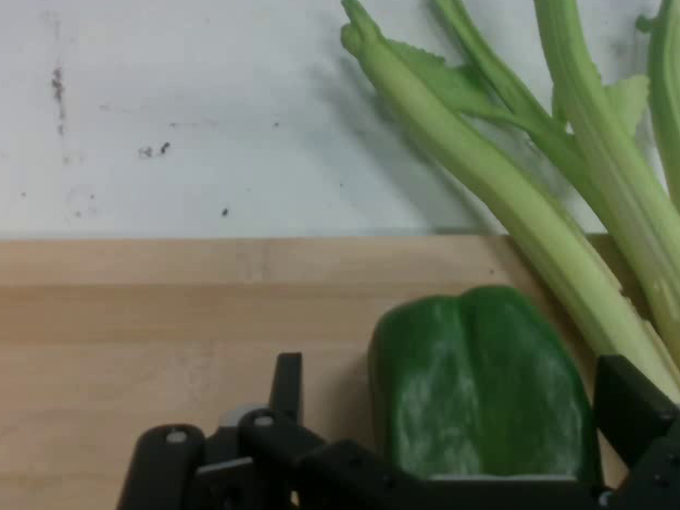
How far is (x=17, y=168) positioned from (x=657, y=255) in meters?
0.252

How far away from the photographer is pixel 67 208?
0.272 m

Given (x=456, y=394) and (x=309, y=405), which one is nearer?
(x=456, y=394)

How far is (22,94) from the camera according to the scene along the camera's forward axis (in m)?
0.291

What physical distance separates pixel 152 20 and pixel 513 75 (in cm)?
16.4

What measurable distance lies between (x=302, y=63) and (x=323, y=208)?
0.233 feet

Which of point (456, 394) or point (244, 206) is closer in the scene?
point (456, 394)

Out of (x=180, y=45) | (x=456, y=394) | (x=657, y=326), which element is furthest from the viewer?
(x=180, y=45)

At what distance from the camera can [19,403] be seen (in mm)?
243

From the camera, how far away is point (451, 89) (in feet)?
0.900

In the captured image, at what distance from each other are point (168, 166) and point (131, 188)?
1.8cm

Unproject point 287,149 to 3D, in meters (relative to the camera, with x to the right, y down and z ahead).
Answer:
(-0.022, -0.045, 0.279)

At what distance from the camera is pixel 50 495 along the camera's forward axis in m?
0.232

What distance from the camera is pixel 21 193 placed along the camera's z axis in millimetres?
275

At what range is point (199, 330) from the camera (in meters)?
0.250

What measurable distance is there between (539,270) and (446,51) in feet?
0.369

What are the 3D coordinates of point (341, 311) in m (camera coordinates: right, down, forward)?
(0.001, 0.022, 0.251)

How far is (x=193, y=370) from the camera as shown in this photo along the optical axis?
246 mm

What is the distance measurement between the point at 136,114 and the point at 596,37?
0.676 ft

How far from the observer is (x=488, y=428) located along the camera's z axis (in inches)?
6.74

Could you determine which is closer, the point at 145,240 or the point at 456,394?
the point at 456,394

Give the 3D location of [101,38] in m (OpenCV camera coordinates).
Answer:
(-0.108, -0.098, 0.301)

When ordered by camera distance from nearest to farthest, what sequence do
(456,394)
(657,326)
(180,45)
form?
(456,394), (657,326), (180,45)
